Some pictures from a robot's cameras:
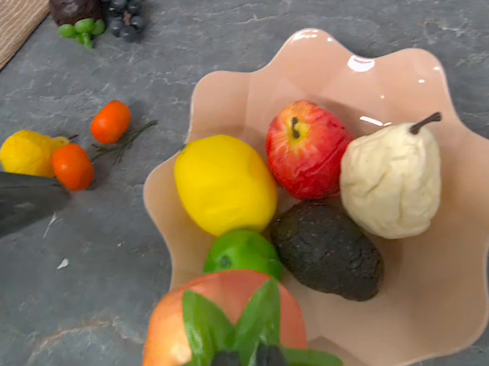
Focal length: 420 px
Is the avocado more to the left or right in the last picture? right
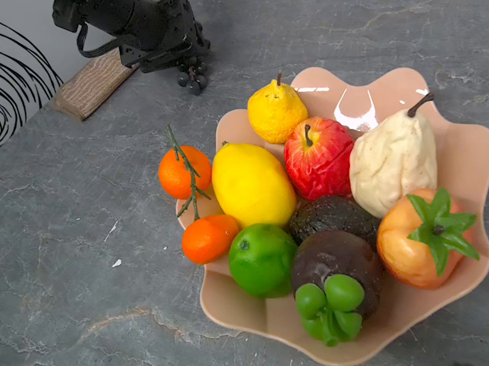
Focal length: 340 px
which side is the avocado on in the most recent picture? right
